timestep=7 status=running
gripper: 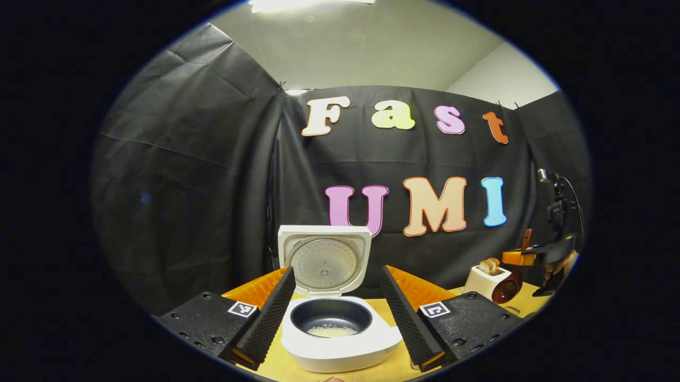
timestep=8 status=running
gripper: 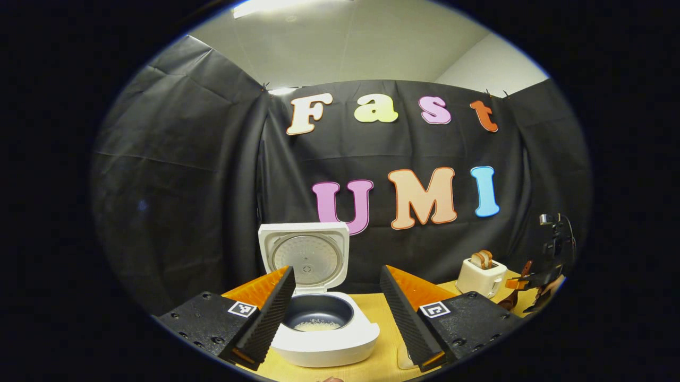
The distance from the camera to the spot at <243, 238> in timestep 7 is 64.3cm.
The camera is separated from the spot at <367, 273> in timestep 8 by 76.1cm.
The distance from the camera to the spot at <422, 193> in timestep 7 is 71.2cm.
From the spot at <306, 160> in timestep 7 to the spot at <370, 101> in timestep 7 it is 57.0cm.
